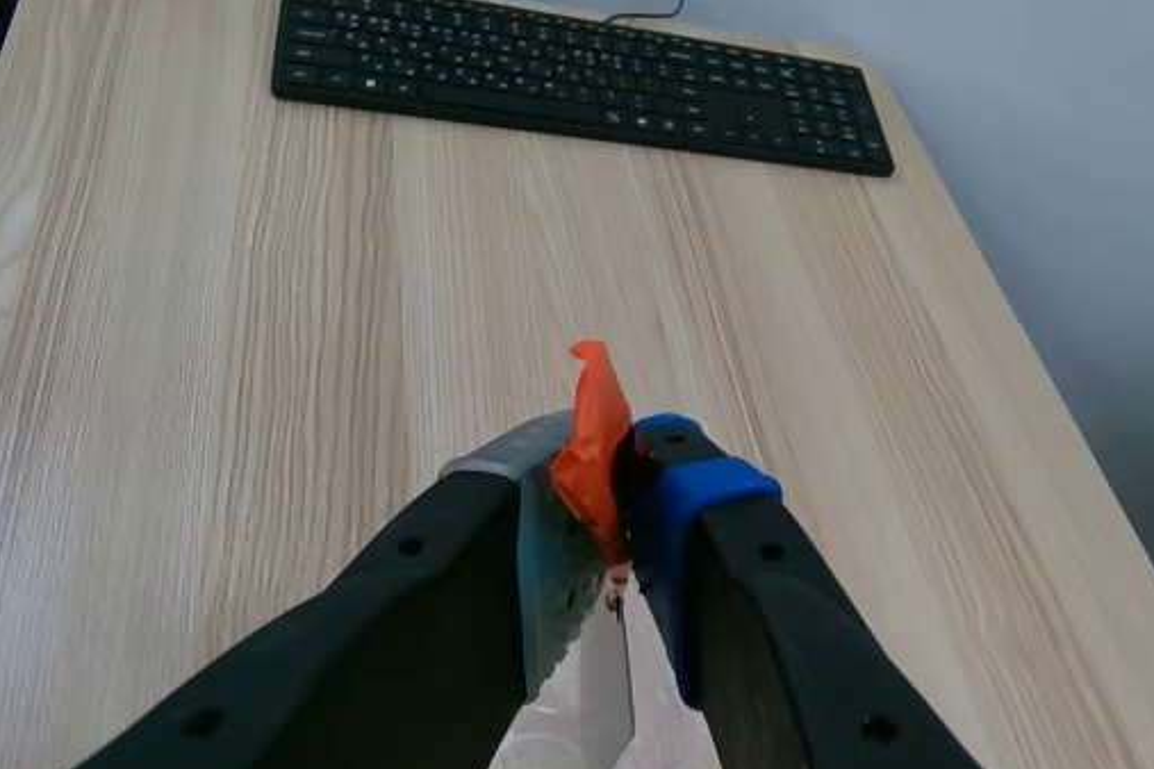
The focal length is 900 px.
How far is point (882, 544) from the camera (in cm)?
45.5
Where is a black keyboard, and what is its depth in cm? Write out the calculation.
Location: (579, 71)
Endpoints: (275, 33), (876, 111)
Span in pixels = sqrt((876 - 275)^2 + (111 - 33)^2) = 606 px
Real span: about 41.4 cm
Depth = focal length * real span / span in pixels = 900 * 41.4 / 606 = 61.5 cm
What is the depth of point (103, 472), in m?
0.36
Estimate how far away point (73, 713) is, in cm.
31.0
